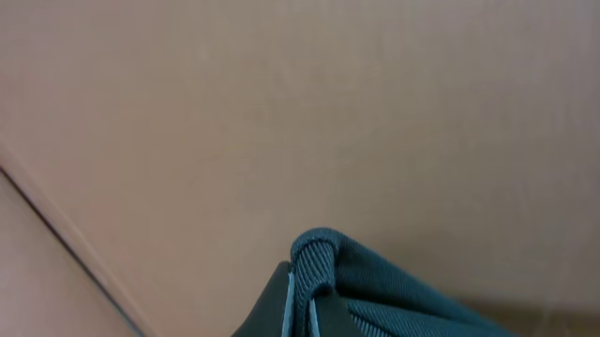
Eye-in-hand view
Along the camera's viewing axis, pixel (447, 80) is 0.27 metres out.
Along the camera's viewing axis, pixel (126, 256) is 0.50 metres out.
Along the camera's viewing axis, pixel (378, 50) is 0.26 metres out.
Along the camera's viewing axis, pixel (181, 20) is 0.28 metres out.
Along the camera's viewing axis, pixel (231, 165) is 0.36 metres out.
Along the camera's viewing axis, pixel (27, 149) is 0.41 metres out.
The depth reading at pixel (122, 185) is 0.41 metres.
